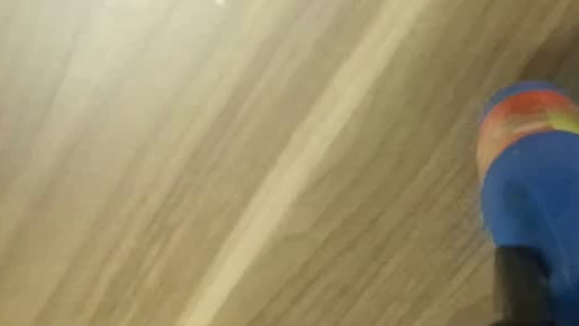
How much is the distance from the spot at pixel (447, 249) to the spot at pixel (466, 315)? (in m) About 0.029 metres
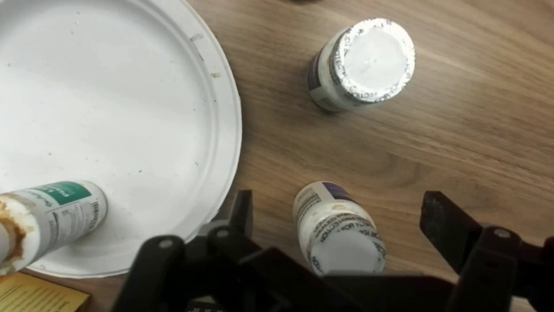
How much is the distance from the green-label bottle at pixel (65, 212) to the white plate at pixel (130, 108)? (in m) About 0.082 metres
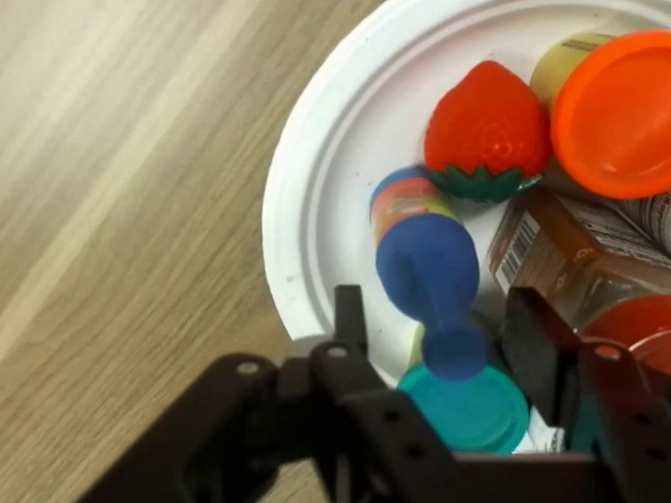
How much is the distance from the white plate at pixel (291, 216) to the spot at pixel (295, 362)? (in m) About 0.117 metres
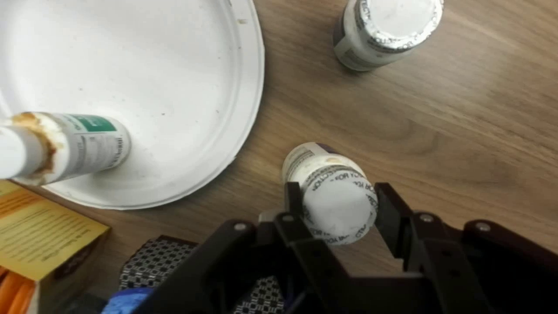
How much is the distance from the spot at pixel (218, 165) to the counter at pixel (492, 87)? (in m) About 0.213 metres
